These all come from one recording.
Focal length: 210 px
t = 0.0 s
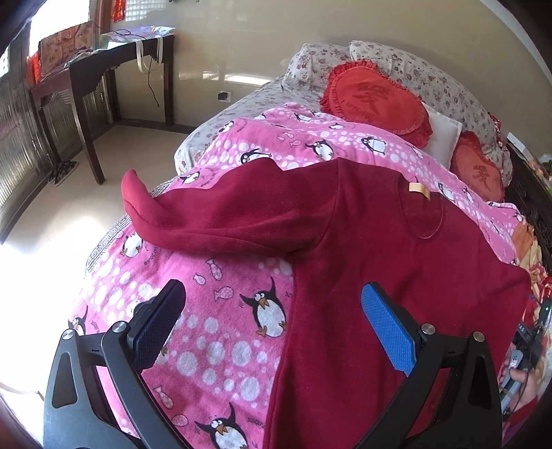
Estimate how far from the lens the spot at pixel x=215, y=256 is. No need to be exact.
21 cm
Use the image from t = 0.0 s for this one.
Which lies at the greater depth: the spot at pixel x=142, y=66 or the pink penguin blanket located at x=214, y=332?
The spot at pixel x=142, y=66
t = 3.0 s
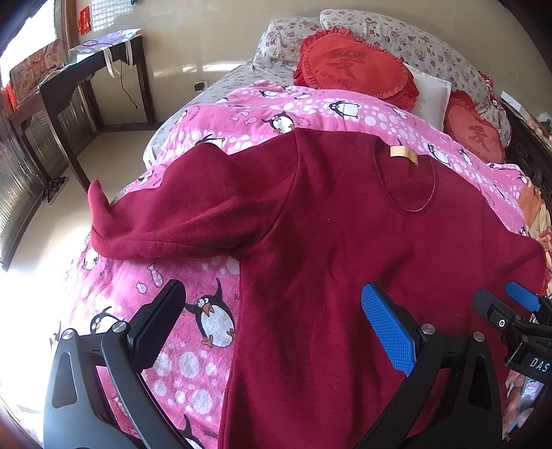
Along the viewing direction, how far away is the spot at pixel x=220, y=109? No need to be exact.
31 cm
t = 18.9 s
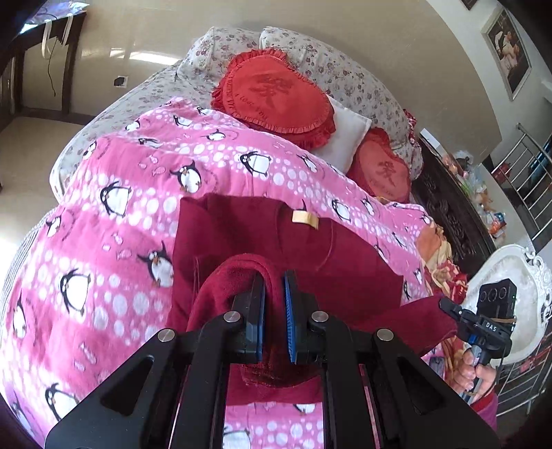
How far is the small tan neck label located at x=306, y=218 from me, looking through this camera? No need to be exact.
32 cm
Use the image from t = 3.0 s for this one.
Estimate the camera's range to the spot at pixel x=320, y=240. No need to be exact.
21 cm
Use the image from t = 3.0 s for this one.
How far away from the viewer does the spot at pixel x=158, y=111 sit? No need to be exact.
133 cm
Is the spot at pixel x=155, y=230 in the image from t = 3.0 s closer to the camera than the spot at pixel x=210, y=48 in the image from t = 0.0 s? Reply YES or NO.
YES
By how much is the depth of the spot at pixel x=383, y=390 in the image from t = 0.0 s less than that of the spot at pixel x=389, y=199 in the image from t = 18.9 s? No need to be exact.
71 cm
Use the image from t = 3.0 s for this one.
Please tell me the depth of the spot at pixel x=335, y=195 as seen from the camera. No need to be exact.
24 cm
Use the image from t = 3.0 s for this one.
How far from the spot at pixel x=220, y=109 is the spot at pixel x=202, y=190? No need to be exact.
20 cm
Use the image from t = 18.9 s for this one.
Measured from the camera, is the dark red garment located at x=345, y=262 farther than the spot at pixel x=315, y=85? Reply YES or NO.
NO
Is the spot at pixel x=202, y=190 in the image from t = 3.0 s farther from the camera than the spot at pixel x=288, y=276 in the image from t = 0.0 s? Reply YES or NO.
NO
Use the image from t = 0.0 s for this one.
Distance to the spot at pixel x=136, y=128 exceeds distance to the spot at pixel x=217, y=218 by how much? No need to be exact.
122 cm
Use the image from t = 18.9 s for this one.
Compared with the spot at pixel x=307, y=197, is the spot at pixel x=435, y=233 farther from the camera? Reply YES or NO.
YES
